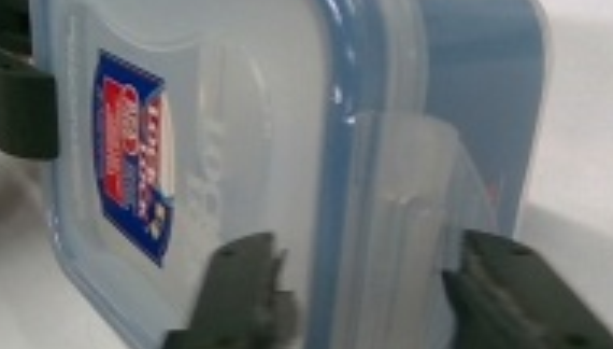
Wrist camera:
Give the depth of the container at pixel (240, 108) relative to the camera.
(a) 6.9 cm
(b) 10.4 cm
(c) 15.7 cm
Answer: b
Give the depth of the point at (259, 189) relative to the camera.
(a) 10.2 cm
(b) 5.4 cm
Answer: a
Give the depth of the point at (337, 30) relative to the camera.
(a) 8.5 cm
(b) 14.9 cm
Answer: a
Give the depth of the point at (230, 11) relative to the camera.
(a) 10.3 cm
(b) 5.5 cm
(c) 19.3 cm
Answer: a
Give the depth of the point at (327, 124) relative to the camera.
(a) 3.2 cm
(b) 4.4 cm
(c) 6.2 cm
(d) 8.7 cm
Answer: d
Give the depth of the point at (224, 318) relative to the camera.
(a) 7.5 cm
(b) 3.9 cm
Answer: a
